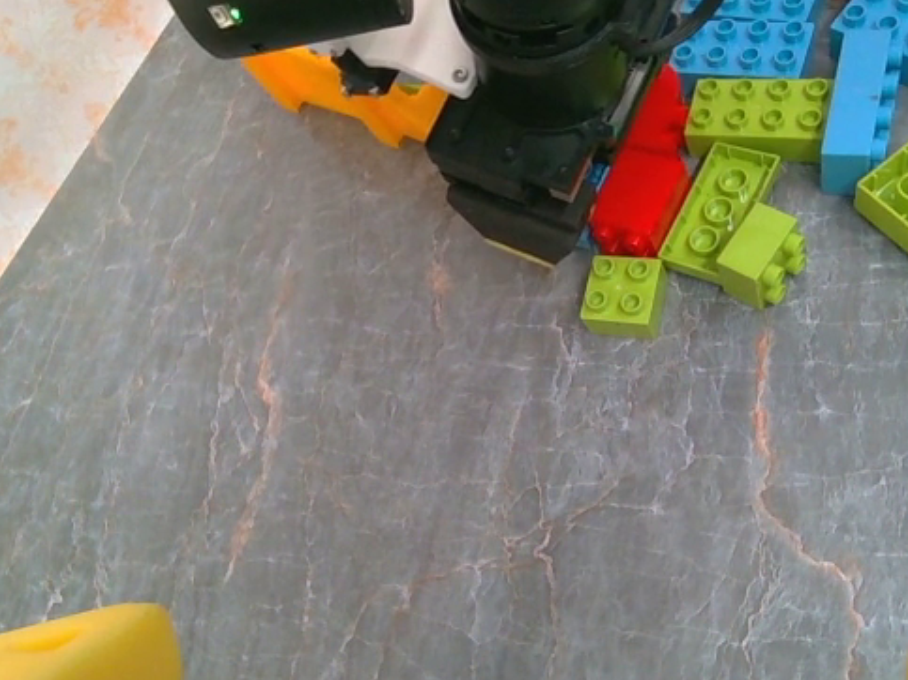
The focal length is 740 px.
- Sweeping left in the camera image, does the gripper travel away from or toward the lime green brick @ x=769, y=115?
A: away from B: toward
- A
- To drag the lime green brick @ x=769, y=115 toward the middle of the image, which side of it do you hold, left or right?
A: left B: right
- A
